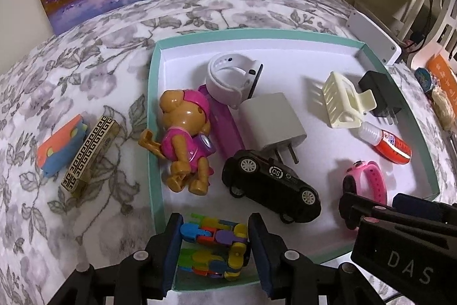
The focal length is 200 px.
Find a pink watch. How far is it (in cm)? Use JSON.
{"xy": [364, 180], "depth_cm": 14.8}
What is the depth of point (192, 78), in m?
0.191
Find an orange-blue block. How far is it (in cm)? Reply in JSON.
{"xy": [60, 144], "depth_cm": 15.4}
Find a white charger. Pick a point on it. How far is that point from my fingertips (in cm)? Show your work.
Where the fingertips would meet: at (213, 219), depth ≈ 13.1 cm
White charger: at (271, 125), depth ≈ 13.8 cm
Ahead = object depth − fingertip depth = 13.8 − 13.1 = 0.7 cm
Right of the fingertips ≈ 4.3 cm
Down from the fingertips ≈ -6.6 cm
Straight-line distance = √(ahead² + right² + down²) = √(0.7² + 4.3² + (-6.6)²) = 7.9 cm
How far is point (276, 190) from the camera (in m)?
0.122
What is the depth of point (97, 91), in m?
0.199
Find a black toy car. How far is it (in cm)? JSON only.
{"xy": [271, 186], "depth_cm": 12.2}
